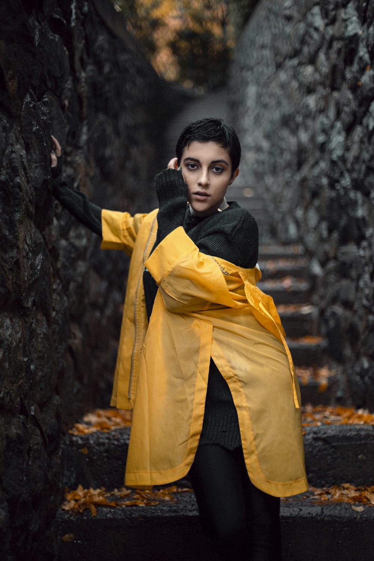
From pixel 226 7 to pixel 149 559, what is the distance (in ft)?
44.2

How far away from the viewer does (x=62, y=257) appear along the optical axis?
240 cm

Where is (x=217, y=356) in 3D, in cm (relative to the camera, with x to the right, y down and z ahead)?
(10, 25, 162)

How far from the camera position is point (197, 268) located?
1547 mm

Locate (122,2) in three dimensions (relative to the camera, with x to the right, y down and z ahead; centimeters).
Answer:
(-112, -481, 850)

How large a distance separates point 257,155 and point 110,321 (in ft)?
11.8

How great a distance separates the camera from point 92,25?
3094mm

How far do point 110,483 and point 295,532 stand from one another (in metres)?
0.89

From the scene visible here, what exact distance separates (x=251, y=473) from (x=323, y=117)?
279 centimetres

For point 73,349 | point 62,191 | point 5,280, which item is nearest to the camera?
point 5,280

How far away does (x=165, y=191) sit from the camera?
1713 mm

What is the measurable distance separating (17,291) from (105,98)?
91.8 inches

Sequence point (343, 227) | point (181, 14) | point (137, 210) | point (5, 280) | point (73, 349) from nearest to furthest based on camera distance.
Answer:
point (5, 280), point (73, 349), point (343, 227), point (137, 210), point (181, 14)

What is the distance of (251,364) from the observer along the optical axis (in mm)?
1639

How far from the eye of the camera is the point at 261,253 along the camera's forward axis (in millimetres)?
4461

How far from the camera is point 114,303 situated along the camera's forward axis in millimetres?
3756

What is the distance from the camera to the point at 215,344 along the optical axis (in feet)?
5.36

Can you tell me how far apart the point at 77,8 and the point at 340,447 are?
2643 mm

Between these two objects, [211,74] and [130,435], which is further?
[211,74]

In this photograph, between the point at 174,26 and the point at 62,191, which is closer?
the point at 62,191

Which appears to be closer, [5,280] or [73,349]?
[5,280]

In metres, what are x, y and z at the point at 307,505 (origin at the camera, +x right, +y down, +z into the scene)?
(0.54, 1.00, 2.18)

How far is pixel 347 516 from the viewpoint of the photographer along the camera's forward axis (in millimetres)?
2090
